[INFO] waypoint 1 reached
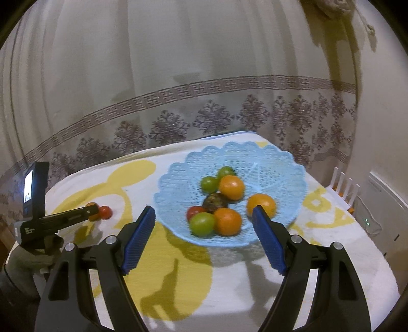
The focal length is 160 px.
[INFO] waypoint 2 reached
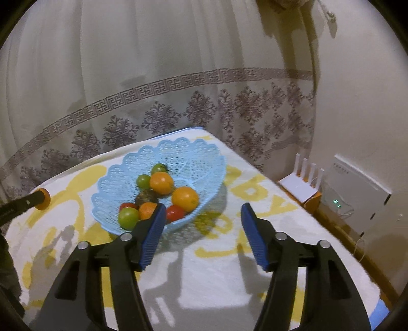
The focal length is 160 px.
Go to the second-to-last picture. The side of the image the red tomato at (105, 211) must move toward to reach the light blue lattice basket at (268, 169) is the right.
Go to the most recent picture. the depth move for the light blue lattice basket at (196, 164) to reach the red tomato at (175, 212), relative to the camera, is closer
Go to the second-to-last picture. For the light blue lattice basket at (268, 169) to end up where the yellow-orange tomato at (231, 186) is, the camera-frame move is 0.071 m to the left, 0.025 m down and 0.027 m back.
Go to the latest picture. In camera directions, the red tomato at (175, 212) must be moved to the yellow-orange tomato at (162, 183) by 0.029 m to the left, 0.029 m up and 0.054 m forward.
